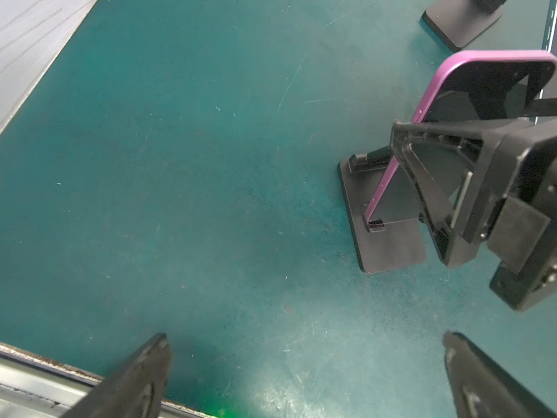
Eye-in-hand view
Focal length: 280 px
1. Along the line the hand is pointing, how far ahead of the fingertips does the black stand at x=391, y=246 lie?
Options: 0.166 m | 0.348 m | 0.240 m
0.166 m
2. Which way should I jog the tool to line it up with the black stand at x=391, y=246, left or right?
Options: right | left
right
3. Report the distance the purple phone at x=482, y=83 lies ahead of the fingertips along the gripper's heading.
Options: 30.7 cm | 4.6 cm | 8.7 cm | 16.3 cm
8.7 cm
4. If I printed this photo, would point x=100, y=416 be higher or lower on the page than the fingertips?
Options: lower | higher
lower
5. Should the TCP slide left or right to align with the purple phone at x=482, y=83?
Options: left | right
right
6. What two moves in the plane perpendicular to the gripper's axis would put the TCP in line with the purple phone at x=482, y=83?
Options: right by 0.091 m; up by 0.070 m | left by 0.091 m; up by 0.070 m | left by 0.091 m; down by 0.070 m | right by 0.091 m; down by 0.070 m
right by 0.091 m; up by 0.070 m
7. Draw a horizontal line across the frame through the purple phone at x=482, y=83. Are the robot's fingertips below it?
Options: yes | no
yes
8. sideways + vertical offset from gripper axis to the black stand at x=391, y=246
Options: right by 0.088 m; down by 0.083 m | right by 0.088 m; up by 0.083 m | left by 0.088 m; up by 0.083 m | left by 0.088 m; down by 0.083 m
right by 0.088 m; down by 0.083 m
